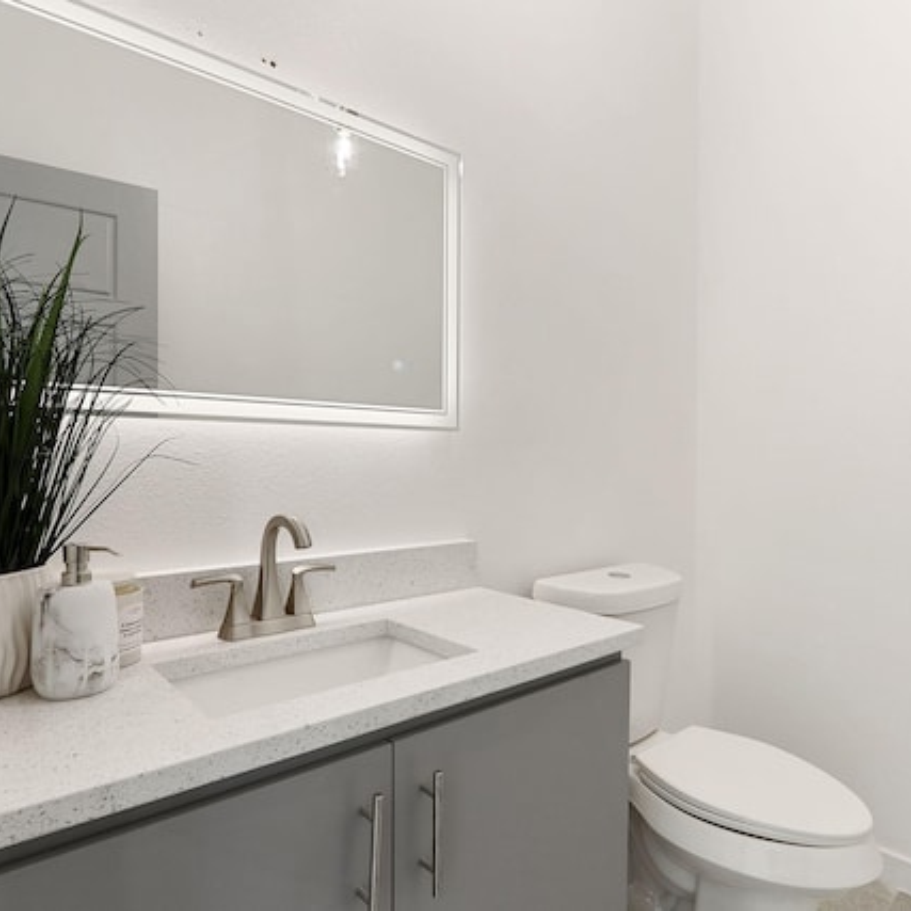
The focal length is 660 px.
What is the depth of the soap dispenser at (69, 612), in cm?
75.4
